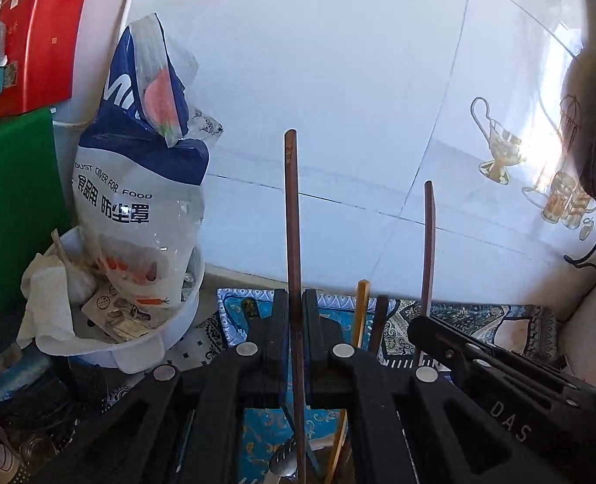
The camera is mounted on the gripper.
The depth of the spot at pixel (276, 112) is 22.9cm.
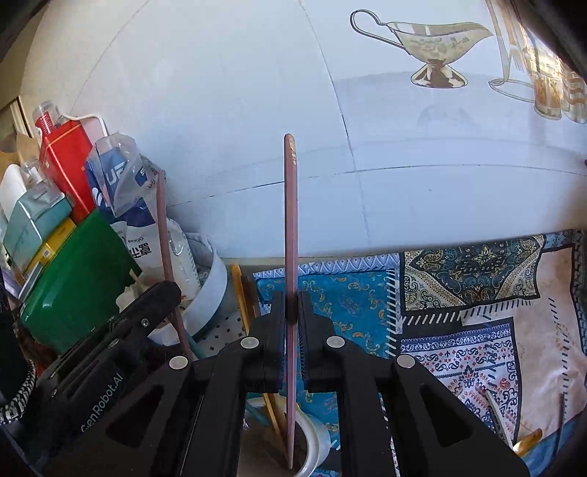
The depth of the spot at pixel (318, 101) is 17.7cm.
